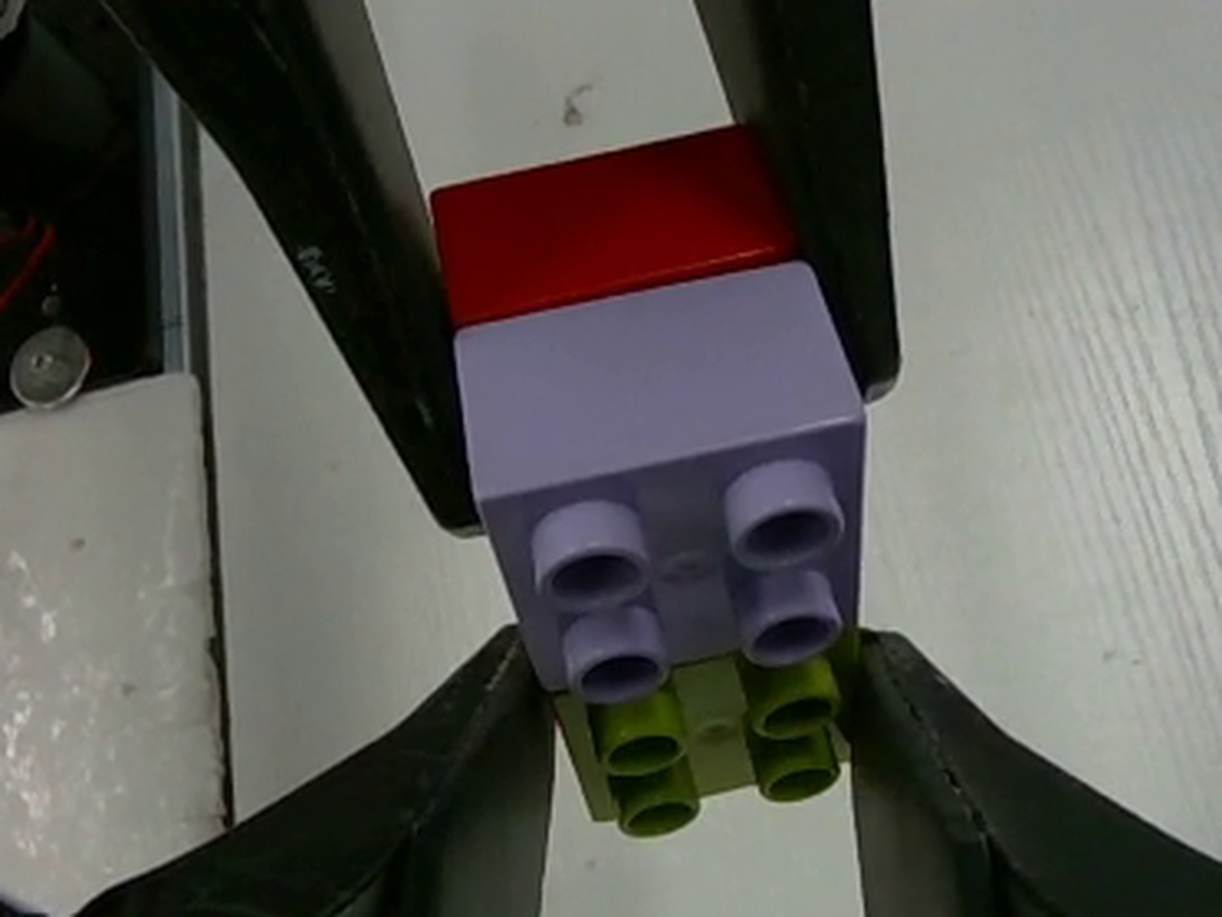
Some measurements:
How about the lavender lego brick at (x=622, y=412), does it exceed 0.02 meters across? Return a boolean.
Answer:
true
Looking at this photo, what's the depth of the lavender lego brick at (x=622, y=412), in m? Digits only.
Answer:
0.104
